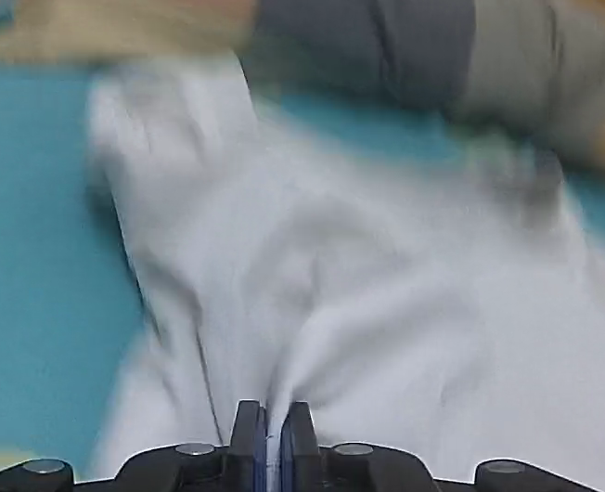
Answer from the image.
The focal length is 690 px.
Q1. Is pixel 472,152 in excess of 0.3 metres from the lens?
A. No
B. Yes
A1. B. Yes

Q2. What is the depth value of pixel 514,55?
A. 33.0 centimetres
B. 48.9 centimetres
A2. B. 48.9 centimetres

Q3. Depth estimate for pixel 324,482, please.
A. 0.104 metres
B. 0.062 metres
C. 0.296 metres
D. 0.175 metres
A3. A. 0.104 metres

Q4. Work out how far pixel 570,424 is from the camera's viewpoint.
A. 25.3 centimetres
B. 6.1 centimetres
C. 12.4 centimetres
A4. A. 25.3 centimetres

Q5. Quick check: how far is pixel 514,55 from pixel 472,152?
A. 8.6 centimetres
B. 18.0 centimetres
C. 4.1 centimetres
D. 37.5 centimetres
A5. A. 8.6 centimetres

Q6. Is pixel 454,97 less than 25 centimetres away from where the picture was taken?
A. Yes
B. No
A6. B. No

